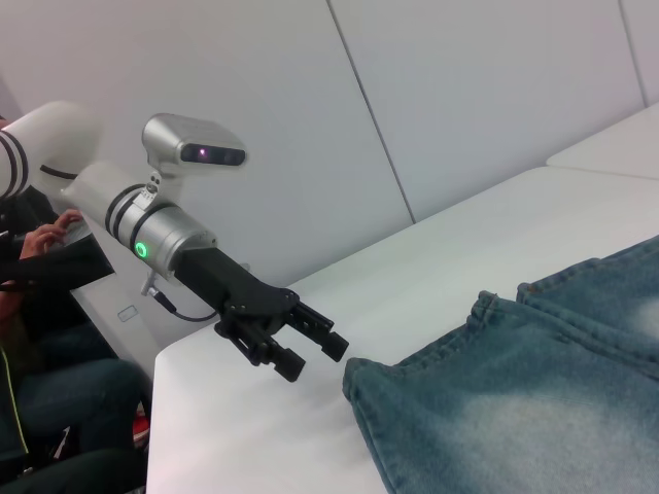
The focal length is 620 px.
> camera to the shorts located at (514, 402) distance pls
Answer in cm.
Approximately 42.7 cm
> What's the straight distance from the point at (233, 366) over to the shorts located at (514, 402)? Answer in cm.
Approximately 35.6 cm
> Along the viewing direction, how far away is the point at (548, 426)? Answer in cm.
Approximately 39.3 cm
> What depth does the camera see the point at (263, 268) at? Answer in cm.
Approximately 87.3 cm
> Depth estimate for the point at (475, 188), please. Answer in cm.
Approximately 91.7 cm
> The point at (464, 228) nearer to the lens than the point at (462, 323)?
Nope
